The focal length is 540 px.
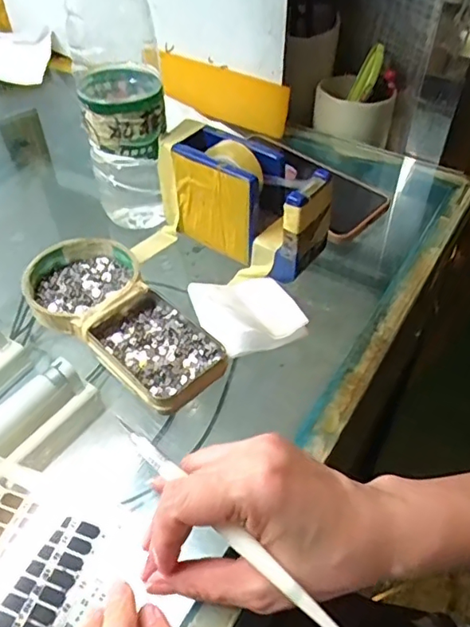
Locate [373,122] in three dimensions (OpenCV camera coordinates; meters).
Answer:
(0.145, -0.201, 0.573)

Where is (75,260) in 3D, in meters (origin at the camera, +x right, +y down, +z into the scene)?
(-0.128, -0.043, 0.439)

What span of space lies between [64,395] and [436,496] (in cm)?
34.6

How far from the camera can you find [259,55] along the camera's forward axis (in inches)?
21.97

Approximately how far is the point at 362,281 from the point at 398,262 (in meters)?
0.049

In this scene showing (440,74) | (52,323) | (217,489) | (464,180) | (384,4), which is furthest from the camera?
(440,74)

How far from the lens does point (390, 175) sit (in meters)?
0.555

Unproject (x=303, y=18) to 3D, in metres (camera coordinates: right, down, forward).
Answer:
(0.077, -0.330, 0.614)

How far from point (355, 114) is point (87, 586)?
493 mm

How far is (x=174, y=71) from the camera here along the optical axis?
60.9cm

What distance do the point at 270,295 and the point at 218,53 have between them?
323mm

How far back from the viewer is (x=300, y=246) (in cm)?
39.3

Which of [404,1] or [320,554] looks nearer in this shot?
[320,554]

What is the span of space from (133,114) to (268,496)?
0.291 meters

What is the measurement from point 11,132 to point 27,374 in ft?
1.494

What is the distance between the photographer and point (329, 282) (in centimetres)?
68.0

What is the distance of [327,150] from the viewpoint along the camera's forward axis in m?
0.575

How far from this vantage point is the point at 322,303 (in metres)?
0.660

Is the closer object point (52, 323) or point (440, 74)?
point (52, 323)

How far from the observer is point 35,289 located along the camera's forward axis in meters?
0.415

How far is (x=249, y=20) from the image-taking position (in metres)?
0.537

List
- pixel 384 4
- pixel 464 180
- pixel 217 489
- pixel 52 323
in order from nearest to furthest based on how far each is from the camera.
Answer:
pixel 217 489, pixel 52 323, pixel 464 180, pixel 384 4
